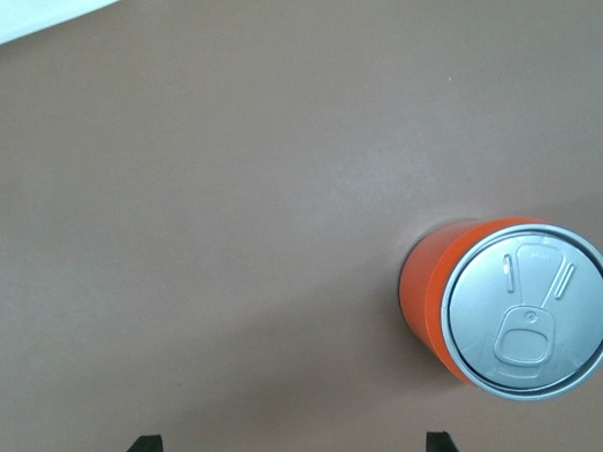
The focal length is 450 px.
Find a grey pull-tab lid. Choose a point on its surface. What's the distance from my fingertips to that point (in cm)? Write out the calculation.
Where the fingertips would meet: pixel (295, 439), depth: about 16.4 cm
Grey pull-tab lid: pixel (531, 299), depth: about 40.6 cm
Forward = object depth - fingertip depth = 40.6 - 16.4 = 24.2 cm
Right of the fingertips: about 20.0 cm
Down from the fingertips: about -4.0 cm
Total distance = sqrt(forward^2 + right^2 + down^2) = sqrt(24.2^2 + 20.0^2 + (-4.0)^2) = 31.6 cm
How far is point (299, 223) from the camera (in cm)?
61.0
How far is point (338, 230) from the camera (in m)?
0.610
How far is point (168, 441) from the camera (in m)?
0.646
